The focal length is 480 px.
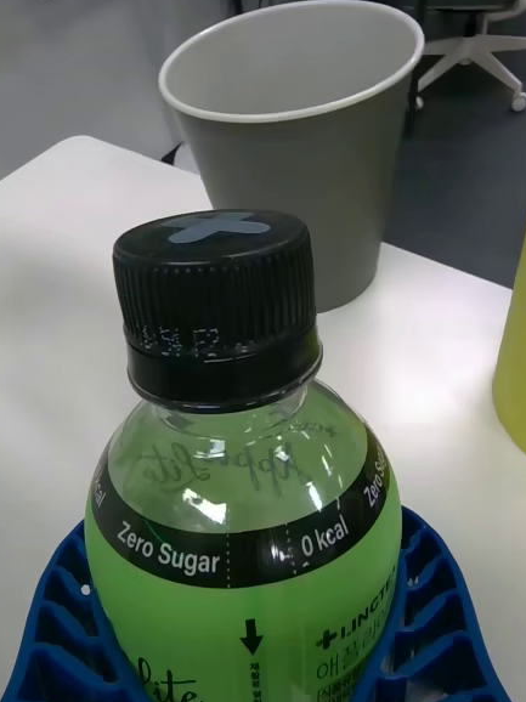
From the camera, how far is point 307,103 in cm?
49.3

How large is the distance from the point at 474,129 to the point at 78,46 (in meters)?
1.519

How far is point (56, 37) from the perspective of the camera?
5.103 ft

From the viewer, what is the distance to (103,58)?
1717mm

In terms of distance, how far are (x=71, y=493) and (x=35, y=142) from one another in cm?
164.6

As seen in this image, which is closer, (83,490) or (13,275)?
(83,490)

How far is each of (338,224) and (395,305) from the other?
13.3 centimetres

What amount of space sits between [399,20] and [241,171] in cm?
18.8

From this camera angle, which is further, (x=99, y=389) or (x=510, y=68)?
(x=510, y=68)

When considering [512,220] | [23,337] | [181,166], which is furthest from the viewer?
[181,166]

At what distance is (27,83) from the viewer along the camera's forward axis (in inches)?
61.08

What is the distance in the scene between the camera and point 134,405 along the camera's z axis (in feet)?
1.537

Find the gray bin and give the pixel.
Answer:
(303, 128)

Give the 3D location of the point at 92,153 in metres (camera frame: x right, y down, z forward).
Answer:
(-0.282, -0.328, 0.782)

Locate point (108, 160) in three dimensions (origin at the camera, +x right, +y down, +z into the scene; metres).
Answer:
(-0.249, -0.307, 0.760)

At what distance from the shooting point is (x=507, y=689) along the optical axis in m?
0.298

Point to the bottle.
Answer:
[241,503]

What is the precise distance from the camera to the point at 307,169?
0.349 meters

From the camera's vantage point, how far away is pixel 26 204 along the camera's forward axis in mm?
720
